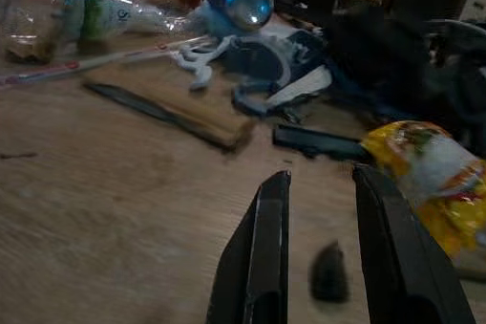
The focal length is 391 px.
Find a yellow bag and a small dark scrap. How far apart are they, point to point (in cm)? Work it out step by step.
Yellow bag: at (436, 178), depth ≈ 25.1 cm
Small dark scrap: at (326, 273), depth ≈ 21.0 cm
Difference in the image plane ≈ 8.7 cm
Depth difference = 25.1 − 21.0 = 4.1 cm
Total distance = √(difference in the image plane² + depth difference²) = √(8.7² + 4.1²) = 9.6 cm
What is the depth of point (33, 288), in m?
0.164
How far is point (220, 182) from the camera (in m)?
0.255
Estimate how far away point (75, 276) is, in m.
0.173
